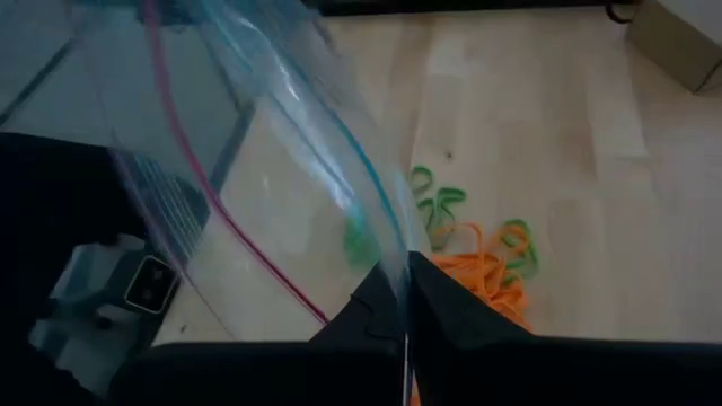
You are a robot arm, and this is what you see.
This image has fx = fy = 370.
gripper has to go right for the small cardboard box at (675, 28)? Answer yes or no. yes
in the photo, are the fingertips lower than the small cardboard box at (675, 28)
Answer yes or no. yes
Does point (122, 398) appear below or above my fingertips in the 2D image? below
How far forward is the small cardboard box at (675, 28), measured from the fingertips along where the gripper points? 295 millimeters
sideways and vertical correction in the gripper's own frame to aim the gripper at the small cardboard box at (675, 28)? right 290 millimeters, up 91 millimeters
